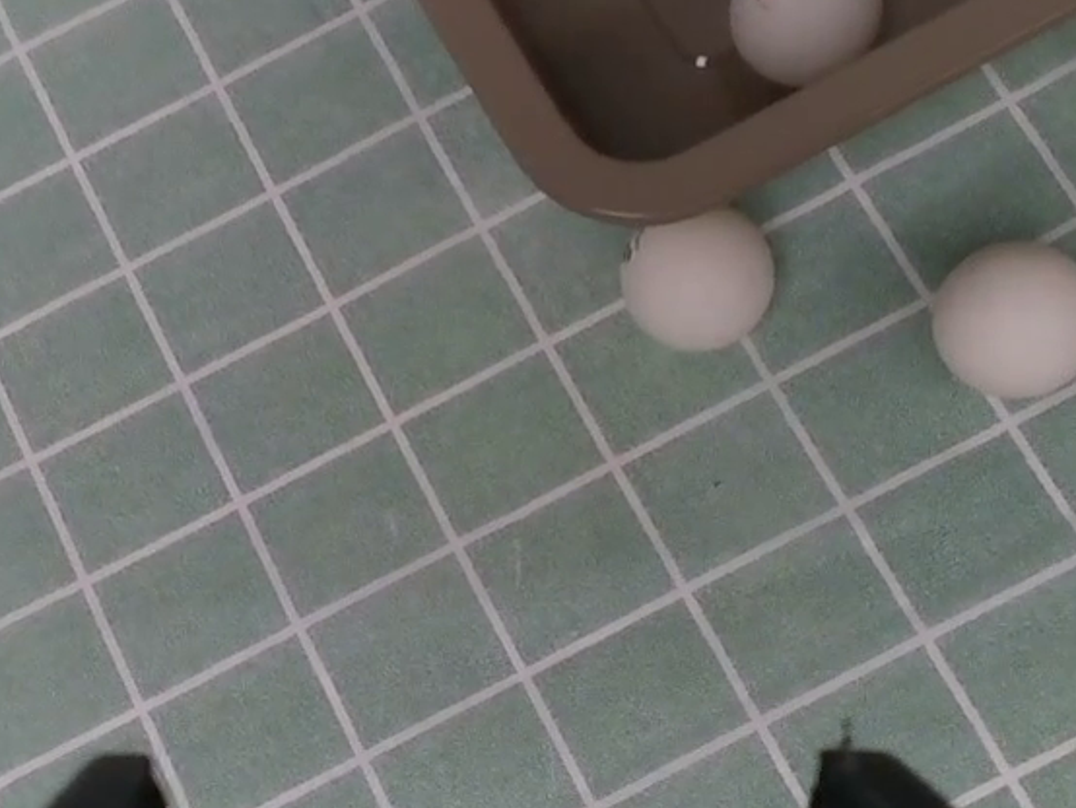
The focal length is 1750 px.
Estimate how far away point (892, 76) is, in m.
0.39
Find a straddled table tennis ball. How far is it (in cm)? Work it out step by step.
Pixel: (1018, 298)
Endpoints: (1016, 241), (1016, 399)
Apparent size = 399 - 241 = 158 px
True size ≈ 3.9 cm
Distance from the camera = focal length × true size / apparent size = 1750 × 3.9 / 158 = 43.2 cm
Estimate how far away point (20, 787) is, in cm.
47.0
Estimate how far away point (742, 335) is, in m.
0.48
